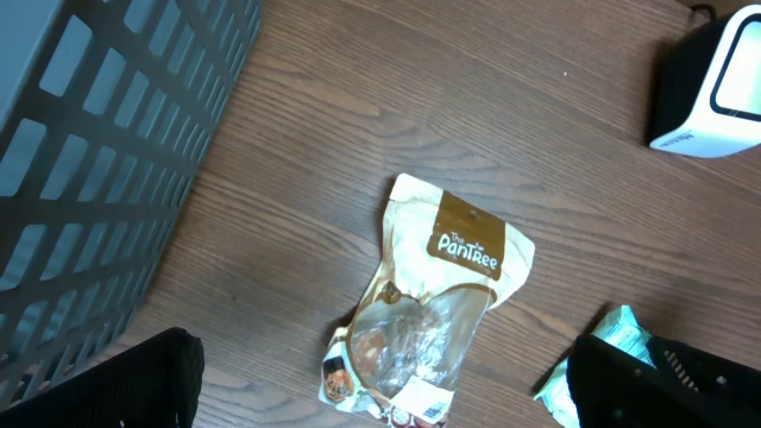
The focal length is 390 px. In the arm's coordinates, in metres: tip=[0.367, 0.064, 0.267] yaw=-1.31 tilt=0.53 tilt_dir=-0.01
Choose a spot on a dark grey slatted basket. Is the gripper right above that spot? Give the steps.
Dark grey slatted basket: at (120, 75)
Spot straight below the gripper: (338, 265)
Offset right in the picture ~ -0.103 m
Offset up in the picture ~ 0.097 m
Picture right, in the arm's axes = (cos(yaw), sin(yaw)) = (cos(-1.31), sin(-1.31)) = (0.258, -0.966)
Picture up, in the arm's axes = (-sin(yaw), cos(yaw)) = (0.966, 0.258)
Move = offset right * picture right + offset up * picture up = -0.103 * (0.258, -0.966) + 0.097 * (0.966, 0.258) = (0.067, 0.125) m
Goal = tip + move = (0.367, 0.064) + (0.067, 0.125) = (0.434, 0.189) m
Length of the move = sqrt(0.067**2 + 0.125**2) = 0.142 m
Lined up (within 0.02 m)? 0.142 >= 0.02, so no
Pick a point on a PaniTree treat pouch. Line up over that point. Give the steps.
PaniTree treat pouch: at (458, 256)
Spot straight below the gripper: (338, 265)
Offset right in the picture ~ 0.100 m
Offset up in the picture ~ 0.012 m
Picture right, in the arm's axes = (cos(yaw), sin(yaw)) = (cos(-1.31), sin(-1.31)) = (0.258, -0.966)
Picture up, in the arm's axes = (-sin(yaw), cos(yaw)) = (0.966, 0.258)
Move = offset right * picture right + offset up * picture up = 0.100 * (0.258, -0.966) + 0.012 * (0.966, 0.258) = (0.037, -0.094) m
Goal = tip + move = (0.367, 0.064) + (0.037, -0.094) = (0.404, -0.030) m
Length of the move = sqrt(0.037**2 + (-0.094)**2) = 0.101 m
Lined up to begin with (within 0.02 m)? 0.101 >= 0.02, so no
